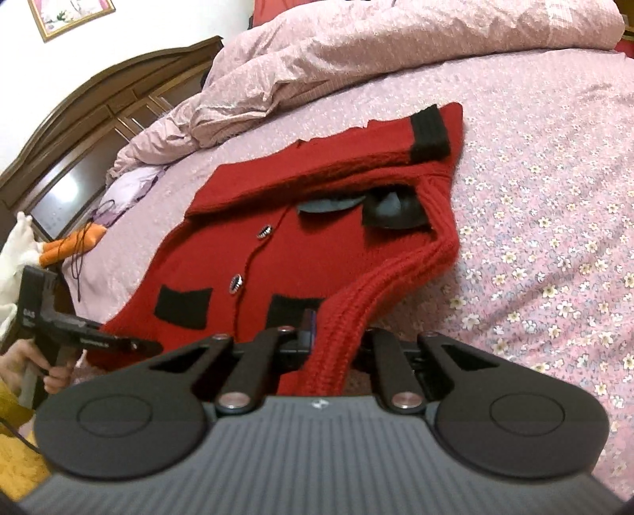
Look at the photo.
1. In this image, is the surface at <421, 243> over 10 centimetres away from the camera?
yes
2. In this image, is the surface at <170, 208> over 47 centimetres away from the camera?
yes
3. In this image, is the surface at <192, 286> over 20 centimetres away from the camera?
yes
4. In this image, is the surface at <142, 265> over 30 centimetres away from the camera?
yes
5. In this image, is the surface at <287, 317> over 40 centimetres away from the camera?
no
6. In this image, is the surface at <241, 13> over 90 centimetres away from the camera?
yes
